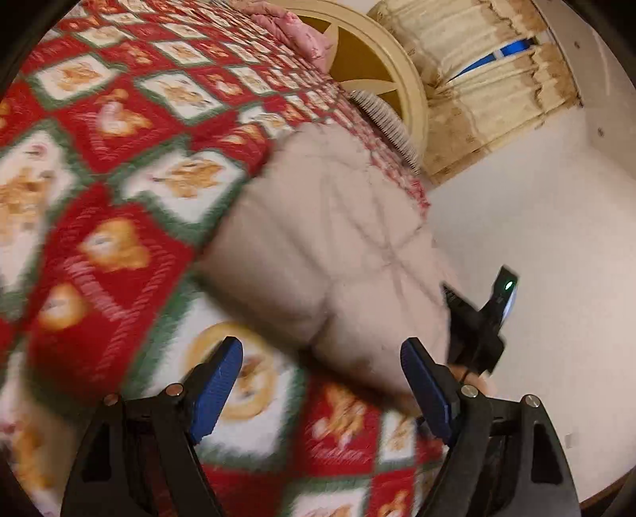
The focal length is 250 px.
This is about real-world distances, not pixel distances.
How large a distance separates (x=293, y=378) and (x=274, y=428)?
0.033 meters

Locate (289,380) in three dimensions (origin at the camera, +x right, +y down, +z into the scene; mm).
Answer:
(-17, 60, 129)

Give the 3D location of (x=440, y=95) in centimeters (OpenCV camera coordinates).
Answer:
(80.1, -118.1, 115.6)

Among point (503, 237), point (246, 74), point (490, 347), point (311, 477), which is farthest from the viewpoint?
point (503, 237)

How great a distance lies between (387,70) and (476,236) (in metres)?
1.387

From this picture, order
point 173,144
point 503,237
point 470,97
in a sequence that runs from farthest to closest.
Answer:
point 503,237 > point 470,97 > point 173,144

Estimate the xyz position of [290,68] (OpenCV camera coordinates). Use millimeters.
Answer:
(-83, -591, 521)

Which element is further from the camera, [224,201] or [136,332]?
[224,201]

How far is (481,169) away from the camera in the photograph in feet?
4.921

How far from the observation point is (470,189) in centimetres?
163.4

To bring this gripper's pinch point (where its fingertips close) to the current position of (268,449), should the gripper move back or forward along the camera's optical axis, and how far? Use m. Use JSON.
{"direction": "back", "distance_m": 0.033}

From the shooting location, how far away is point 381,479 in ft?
0.460

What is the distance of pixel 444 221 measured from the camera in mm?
1891

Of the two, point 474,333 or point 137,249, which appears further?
point 474,333

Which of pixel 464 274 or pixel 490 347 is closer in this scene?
pixel 490 347

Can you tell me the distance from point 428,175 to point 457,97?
0.662 m

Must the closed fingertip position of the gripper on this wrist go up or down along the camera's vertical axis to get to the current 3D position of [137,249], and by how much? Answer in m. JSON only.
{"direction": "up", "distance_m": 0.046}

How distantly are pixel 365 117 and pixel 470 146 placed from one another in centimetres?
89.1

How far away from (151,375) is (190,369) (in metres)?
0.019

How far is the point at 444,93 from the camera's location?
1136 millimetres

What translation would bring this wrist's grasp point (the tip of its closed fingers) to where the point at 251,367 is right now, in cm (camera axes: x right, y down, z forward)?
(-3.4, 1.3, -1.6)

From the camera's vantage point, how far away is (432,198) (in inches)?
70.11

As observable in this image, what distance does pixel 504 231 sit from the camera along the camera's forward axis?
1.436m

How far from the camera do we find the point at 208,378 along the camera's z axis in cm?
7.3

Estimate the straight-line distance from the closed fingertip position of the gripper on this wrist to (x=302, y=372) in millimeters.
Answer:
28

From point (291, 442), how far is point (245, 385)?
0.042 meters

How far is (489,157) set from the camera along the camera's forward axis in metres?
1.412
